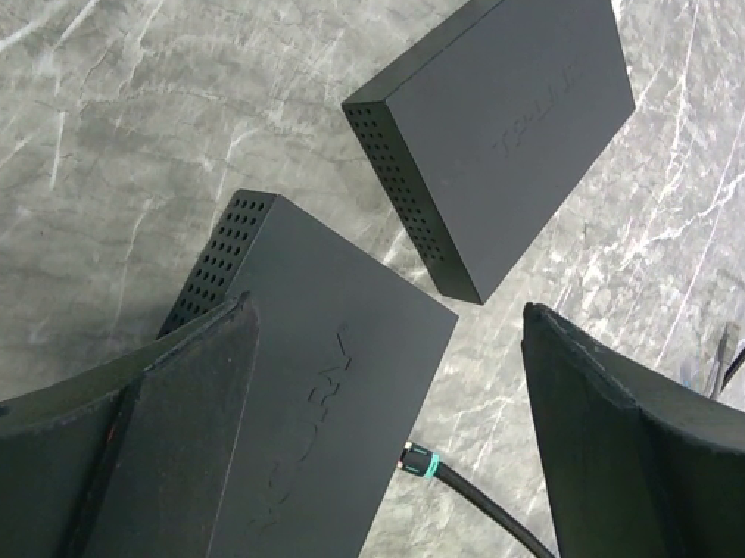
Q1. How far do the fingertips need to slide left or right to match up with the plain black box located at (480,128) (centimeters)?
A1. Right: 3.2 cm

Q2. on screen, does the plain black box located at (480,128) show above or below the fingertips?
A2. Above

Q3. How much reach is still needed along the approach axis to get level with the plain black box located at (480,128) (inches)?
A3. Approx. 4.0 in

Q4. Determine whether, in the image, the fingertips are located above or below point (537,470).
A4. Above

